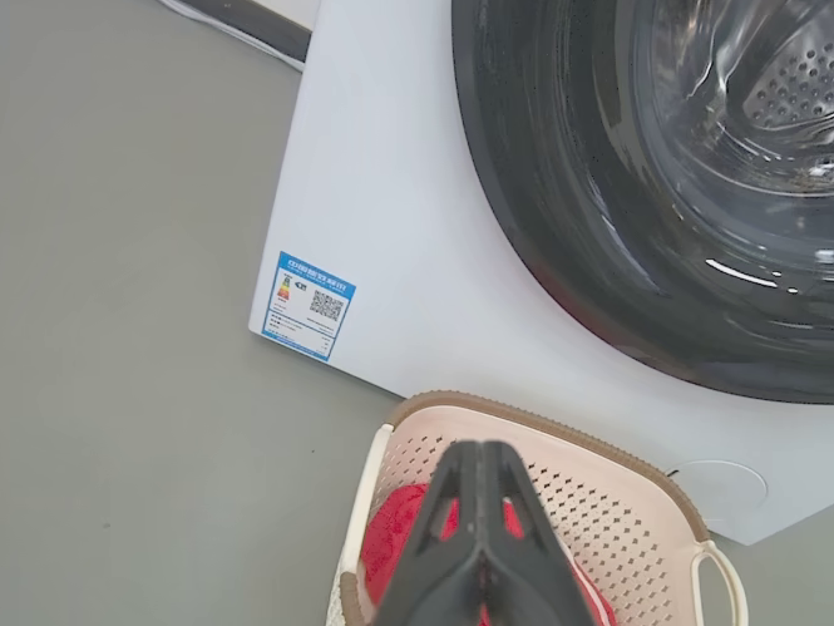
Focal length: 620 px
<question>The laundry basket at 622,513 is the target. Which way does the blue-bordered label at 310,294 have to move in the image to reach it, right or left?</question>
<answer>right</answer>
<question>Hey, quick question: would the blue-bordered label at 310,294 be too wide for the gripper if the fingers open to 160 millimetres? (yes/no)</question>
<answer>no</answer>
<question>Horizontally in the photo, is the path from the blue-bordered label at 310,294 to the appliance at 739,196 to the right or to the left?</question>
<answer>right</answer>
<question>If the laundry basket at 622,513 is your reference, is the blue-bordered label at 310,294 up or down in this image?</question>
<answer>up</answer>
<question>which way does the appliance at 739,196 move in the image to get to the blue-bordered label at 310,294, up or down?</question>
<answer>down</answer>
